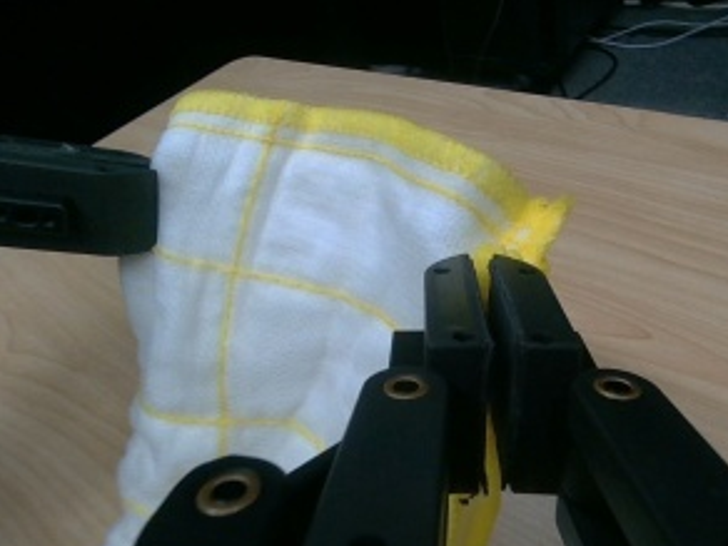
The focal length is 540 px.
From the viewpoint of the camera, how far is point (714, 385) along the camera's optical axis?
0.20 m

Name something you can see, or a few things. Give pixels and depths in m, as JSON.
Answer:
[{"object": "towel", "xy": [273, 280], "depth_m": 0.132}]

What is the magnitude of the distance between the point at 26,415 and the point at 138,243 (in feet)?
0.70

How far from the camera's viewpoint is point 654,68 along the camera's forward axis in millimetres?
1512

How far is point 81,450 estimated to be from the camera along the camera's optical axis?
0.27 m

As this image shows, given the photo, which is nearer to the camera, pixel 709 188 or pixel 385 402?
pixel 385 402

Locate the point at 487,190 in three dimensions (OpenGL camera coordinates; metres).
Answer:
(0.025, 0.017, -0.107)

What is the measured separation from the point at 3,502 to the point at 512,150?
0.34 metres

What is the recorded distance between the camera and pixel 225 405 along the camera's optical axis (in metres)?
0.15

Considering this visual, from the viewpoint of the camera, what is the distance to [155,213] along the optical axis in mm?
140

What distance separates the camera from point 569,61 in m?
1.62

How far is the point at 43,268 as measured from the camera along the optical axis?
40.0 centimetres

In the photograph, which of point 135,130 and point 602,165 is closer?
point 602,165

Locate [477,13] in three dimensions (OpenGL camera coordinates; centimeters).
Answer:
(29.1, 66.1, -135.9)

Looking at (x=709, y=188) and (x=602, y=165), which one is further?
(x=602, y=165)

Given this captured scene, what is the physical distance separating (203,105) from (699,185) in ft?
0.90

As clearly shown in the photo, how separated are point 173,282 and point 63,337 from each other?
23.5cm

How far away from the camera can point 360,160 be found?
12.3 cm
